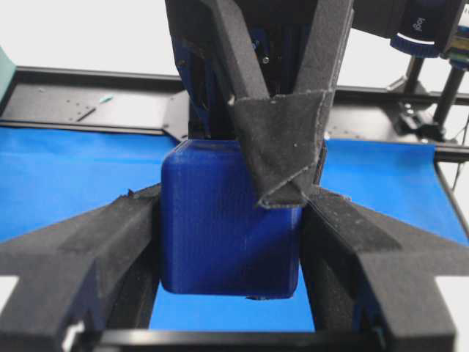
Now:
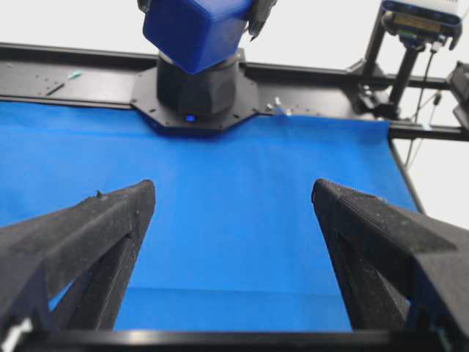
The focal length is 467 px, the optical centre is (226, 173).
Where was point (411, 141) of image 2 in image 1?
[458, 165]
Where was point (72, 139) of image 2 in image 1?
[102, 167]
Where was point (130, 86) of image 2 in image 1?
[162, 110]
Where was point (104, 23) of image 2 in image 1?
[136, 44]
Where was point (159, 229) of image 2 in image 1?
hidden
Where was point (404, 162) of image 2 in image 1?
[451, 186]
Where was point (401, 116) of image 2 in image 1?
[447, 137]
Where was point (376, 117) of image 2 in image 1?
[419, 139]
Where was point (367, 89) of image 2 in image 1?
[409, 108]
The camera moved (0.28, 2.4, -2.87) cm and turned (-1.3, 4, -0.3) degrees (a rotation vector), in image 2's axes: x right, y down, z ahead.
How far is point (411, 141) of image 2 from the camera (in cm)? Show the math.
Match in image 1: (458, 165)
Lens distortion: small
With the camera's turn undone = (458, 165) rotated by (1.3, -4, 0.3) degrees = (419, 156)
Shift in y = 156 - 141 = 15 px
Pixels from centre = 156 - 173 = -17 px
Depth = (focal length × move down - pixels from centre × move ahead) / shift = (467 × 2.4 - (-17) × (-2.87)) / 15 = (1120.8 - 48.79) / 15 = 1072.01 / 15 = 71.5 cm
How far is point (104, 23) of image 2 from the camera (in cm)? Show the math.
Match in image 1: (136, 44)
Lens distortion: small
With the camera's turn undone = (136, 44) rotated by (1.3, -4, 0.3) degrees = (102, 30)
Shift in y = 30 - 23 = 7 px, too small to triangulate
Estimated depth ≈ 96.6 cm
